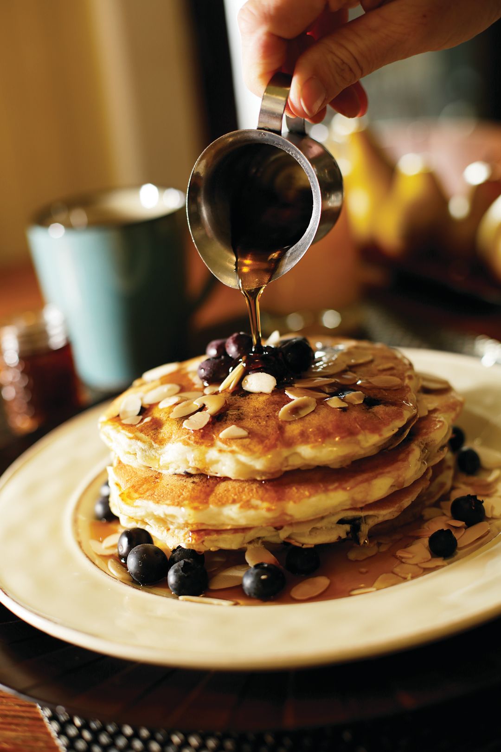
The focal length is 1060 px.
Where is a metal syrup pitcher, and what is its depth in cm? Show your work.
Position in the image: (263, 195)
Endpoints: (227, 283), (290, 77)
Apparent size = √((290 − 227)² + (283 − 77)²) = 215 px
Physical size ≈ 8.3 cm
Depth = focal length × physical size ÷ apparent size = 1060 × 8.3 ÷ 215 = 40.9 cm
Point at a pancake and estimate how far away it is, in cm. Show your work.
Position in the image: (284, 489)
Endpoints: (122, 514), (443, 450)
Apparent size = √((443 − 122)² + (514 − 450)²) = 327 px
Physical size ≈ 11.6 cm
Depth = focal length × physical size ÷ apparent size = 1060 × 11.6 ÷ 327 = 37.6 cm
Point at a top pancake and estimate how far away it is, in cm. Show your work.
Position in the image: (266, 423)
Endpoints: (109, 446), (415, 396)
Apparent size = √((415 − 109)² + (446 − 396)²) = 310 px
Physical size ≈ 11.3 cm
Depth = focal length × physical size ÷ apparent size = 1060 × 11.3 ÷ 310 = 38.6 cm
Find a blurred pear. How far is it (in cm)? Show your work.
Position in the image: (366, 183)
Endpoints: (364, 244), (366, 128)
Apparent size = √((366 − 364)² + (244 − 128)²) = 116 px
Physical size ≈ 7.3 cm
Depth = focal length × physical size ÷ apparent size = 1060 × 7.3 ÷ 116 = 66.7 cm
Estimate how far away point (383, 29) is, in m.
0.397
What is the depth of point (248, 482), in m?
0.378
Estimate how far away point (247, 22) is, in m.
0.412
